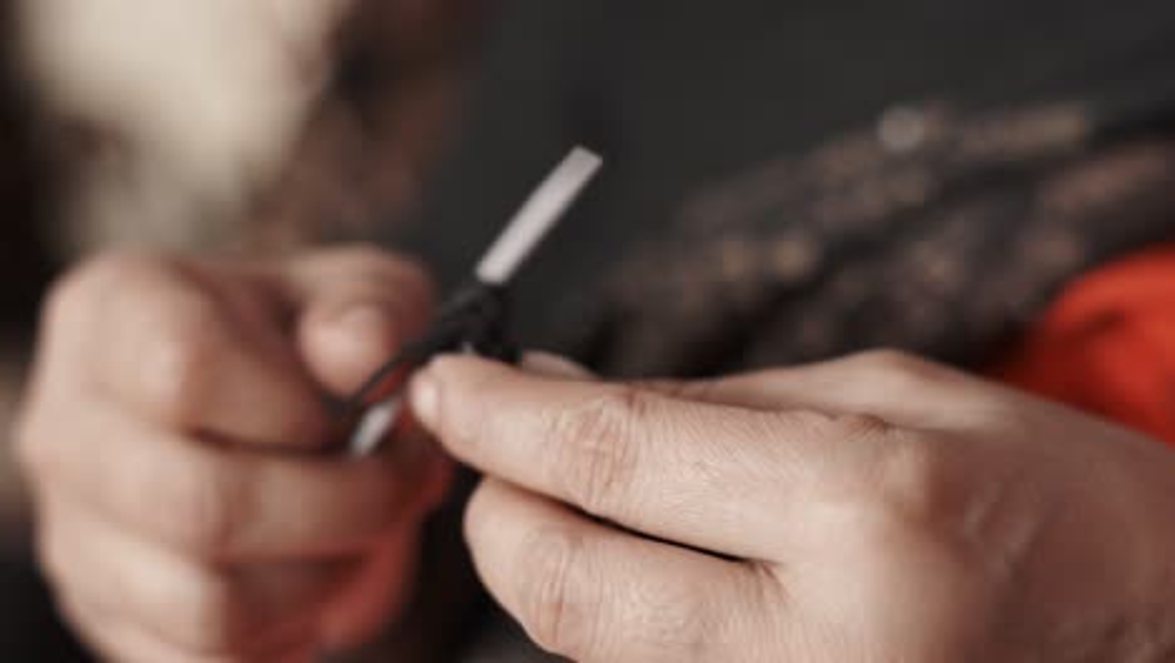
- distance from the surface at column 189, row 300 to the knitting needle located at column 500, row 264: 7 centimetres
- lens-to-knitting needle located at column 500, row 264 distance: 28 centimetres
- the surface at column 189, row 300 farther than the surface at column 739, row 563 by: 8 centimetres
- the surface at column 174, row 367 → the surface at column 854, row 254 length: 15 centimetres
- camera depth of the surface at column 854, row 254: 35 centimetres
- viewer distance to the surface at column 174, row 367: 30 centimetres
